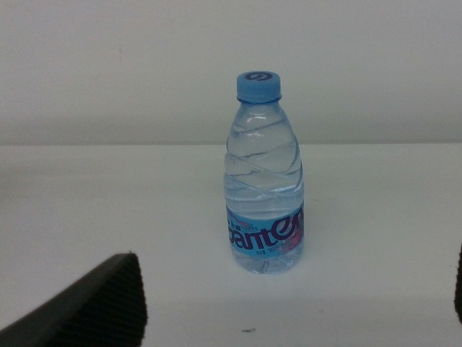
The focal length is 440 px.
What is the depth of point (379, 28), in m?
0.551
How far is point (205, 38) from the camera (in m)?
0.562
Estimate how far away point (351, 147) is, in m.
0.574
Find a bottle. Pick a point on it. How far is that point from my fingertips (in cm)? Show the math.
Where the fingertips would meet: pixel (305, 292), depth ≈ 11.9 cm
Bottle: pixel (264, 190), depth ≈ 31.8 cm
Ahead = object depth - fingertip depth = 31.8 - 11.9 = 19.9 cm
Right of the fingertips ≈ -1.8 cm
Down from the fingertips ≈ -2.1 cm
Straight-line distance = √(ahead² + right² + down²) = √(19.9² + (-1.8)² + (-2.1)²) = 20.1 cm
